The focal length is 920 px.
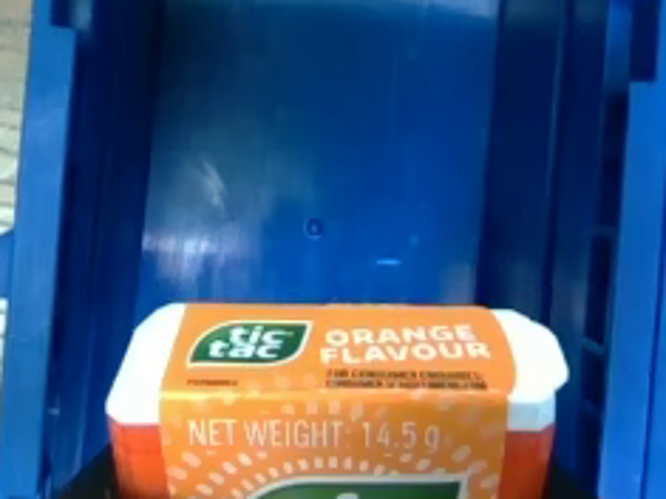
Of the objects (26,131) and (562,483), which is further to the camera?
(26,131)

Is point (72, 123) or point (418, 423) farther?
point (72, 123)

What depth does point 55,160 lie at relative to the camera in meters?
0.134

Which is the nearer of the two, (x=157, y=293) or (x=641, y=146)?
(x=641, y=146)

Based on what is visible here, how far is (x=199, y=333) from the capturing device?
0.081 m

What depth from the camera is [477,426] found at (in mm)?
75

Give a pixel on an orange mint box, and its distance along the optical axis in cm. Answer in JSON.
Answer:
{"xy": [338, 474], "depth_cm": 7.7}

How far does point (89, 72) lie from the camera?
0.475 ft

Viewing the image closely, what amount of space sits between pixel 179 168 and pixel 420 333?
0.145 metres

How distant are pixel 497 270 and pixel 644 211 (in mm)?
67

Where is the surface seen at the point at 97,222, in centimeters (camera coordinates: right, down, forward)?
(-4.1, -0.5, 16.1)

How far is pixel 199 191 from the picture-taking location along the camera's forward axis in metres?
0.218

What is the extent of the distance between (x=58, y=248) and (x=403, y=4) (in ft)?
0.388

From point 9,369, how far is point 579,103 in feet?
0.344

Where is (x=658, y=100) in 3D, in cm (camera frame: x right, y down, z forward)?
(5.0, -2.3, 14.1)

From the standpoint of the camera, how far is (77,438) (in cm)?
16.0

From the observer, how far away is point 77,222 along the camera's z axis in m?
0.146

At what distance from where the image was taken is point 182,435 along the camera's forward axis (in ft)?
0.245
